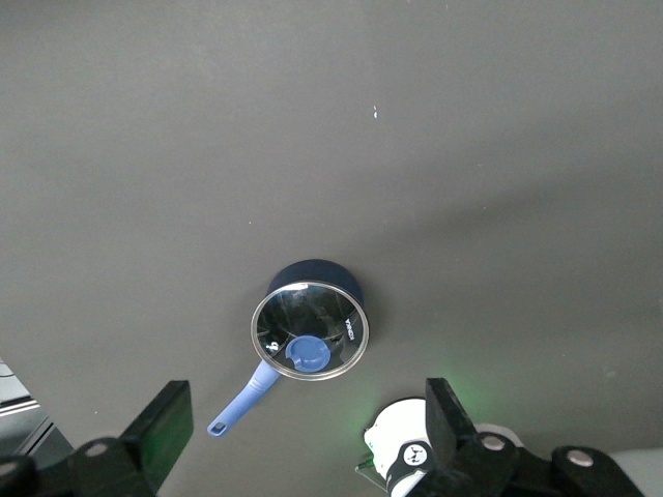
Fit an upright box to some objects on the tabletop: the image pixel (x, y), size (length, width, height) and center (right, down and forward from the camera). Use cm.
- blue saucepan with lid: [311, 323]; [32.9, 16.3, 13.1]; [-6.2, 18.0, 62.4] cm

